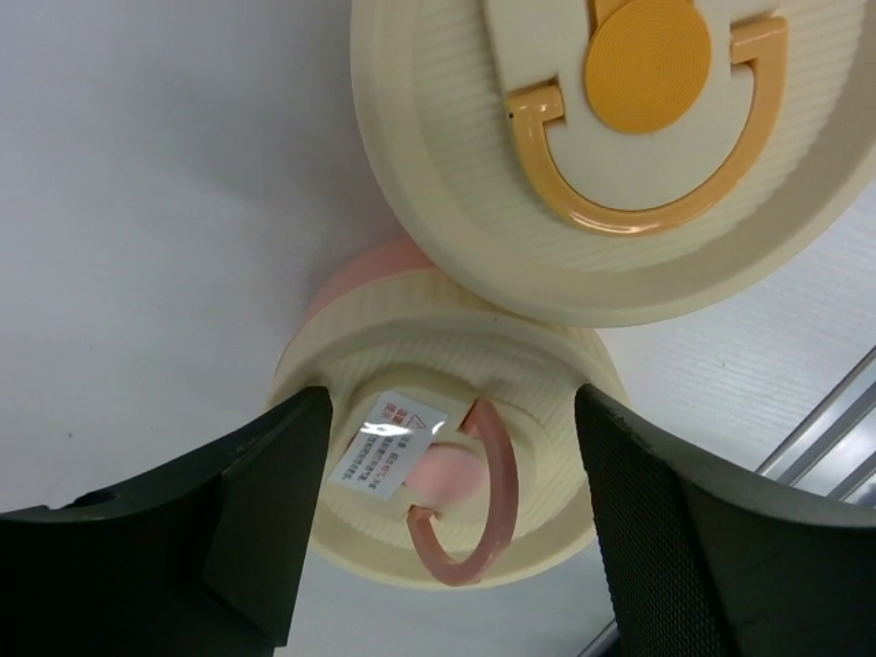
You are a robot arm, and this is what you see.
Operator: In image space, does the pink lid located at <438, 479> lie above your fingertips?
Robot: no
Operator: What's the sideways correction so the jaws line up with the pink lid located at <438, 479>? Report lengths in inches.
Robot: left by 0.1
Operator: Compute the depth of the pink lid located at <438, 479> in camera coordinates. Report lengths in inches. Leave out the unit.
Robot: 6.3
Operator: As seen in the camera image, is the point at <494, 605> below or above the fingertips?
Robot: below
